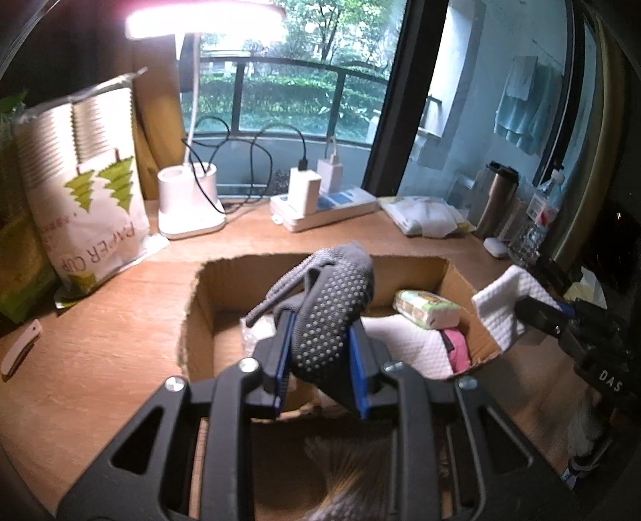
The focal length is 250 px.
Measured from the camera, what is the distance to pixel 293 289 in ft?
0.453

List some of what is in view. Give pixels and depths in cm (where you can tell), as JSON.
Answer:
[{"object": "paper cup bag", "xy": [88, 192]}, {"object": "grey dotted glove", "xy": [329, 305], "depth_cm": 11.2}, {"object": "wooden desk", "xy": [100, 353]}, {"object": "white cloth", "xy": [405, 345], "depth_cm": 19.3}, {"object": "open cardboard box", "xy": [208, 305], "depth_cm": 19.9}, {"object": "lit desk lamp", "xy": [188, 204], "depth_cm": 31.4}]

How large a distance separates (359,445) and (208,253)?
0.272m

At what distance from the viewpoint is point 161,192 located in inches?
11.66

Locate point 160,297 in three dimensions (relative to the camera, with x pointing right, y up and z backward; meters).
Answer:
(-0.171, -0.042, -0.225)

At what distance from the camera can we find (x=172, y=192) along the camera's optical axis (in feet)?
0.968

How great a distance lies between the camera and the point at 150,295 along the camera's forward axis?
223 millimetres

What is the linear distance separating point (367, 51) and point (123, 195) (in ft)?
1.761

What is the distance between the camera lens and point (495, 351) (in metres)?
0.174

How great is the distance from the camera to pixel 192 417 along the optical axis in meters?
0.062

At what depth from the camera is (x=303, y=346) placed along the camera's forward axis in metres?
0.100

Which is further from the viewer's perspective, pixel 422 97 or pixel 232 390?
pixel 422 97

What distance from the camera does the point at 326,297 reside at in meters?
0.115

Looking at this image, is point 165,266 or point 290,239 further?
point 290,239

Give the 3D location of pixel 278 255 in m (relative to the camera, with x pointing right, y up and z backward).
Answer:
(-0.034, 0.003, -0.209)

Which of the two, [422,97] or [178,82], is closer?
[178,82]

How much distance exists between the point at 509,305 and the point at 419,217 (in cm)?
30.8

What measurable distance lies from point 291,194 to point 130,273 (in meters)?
0.252
